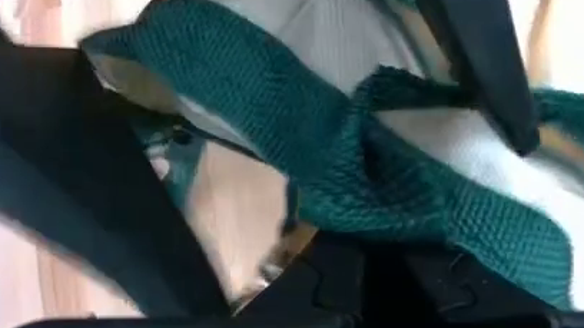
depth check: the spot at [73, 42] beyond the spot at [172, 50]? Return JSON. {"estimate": true}
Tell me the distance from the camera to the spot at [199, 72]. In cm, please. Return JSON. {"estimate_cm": 9.8}
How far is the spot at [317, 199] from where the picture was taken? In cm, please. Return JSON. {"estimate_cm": 8.9}
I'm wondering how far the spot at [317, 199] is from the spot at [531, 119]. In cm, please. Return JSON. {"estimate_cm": 4.4}
